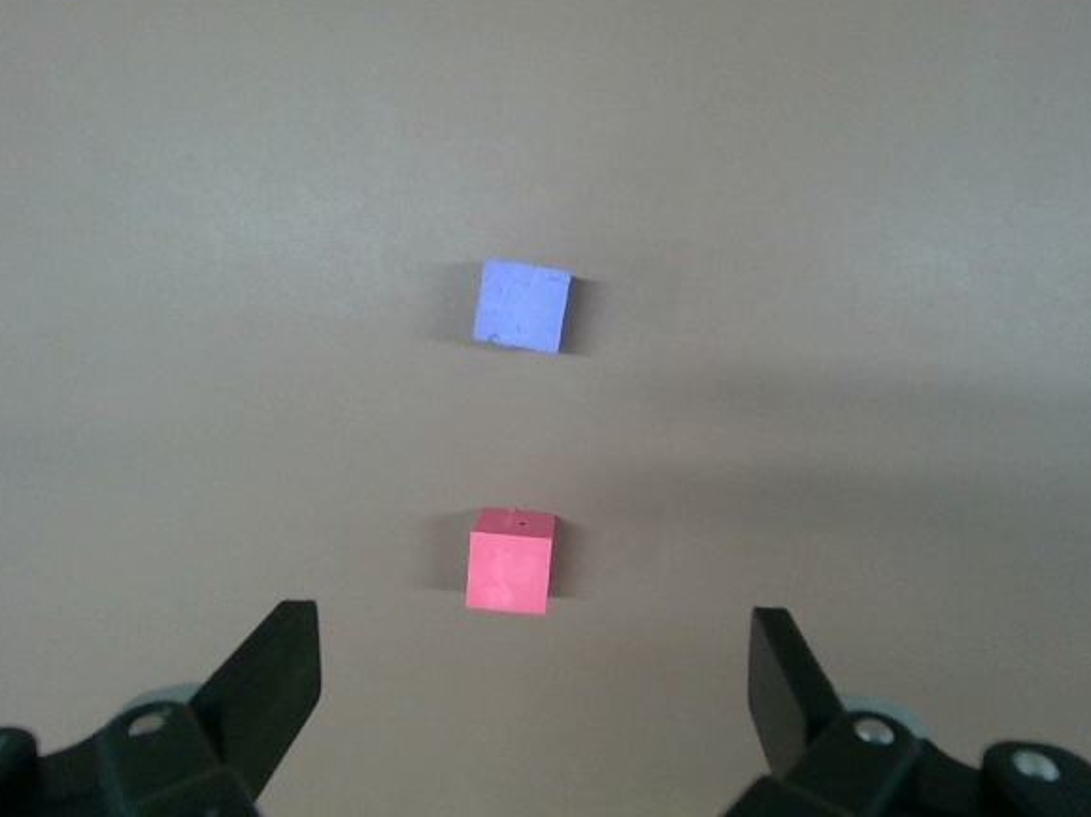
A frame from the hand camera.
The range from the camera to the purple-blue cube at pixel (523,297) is 20.3 in.
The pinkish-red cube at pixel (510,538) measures 2.3 in across.
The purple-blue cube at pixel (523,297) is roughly 2.4 in across.
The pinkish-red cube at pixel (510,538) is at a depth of 21.0 in.
